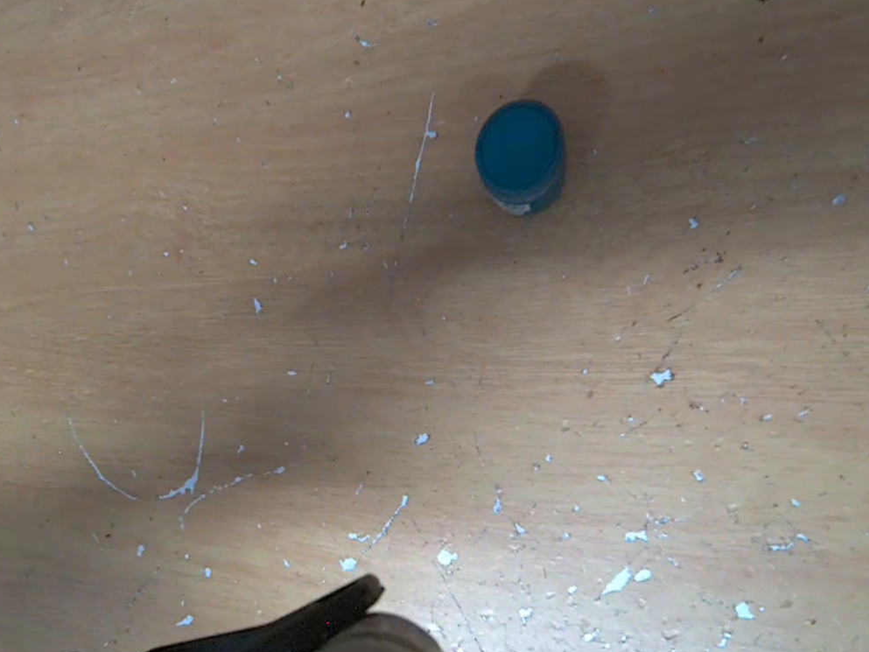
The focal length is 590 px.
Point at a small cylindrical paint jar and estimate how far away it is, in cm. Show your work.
Location: (522, 142)
Endpoints: (475, 157), (565, 157)
Apparent size = 565 − 475 = 90 px
Real size ≈ 3.3 cm
Depth = focal length × real size / apparent size = 590 × 3.3 / 90 = 21.6 cm
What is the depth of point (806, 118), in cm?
21.7
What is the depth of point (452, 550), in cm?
27.2
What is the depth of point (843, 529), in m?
0.219
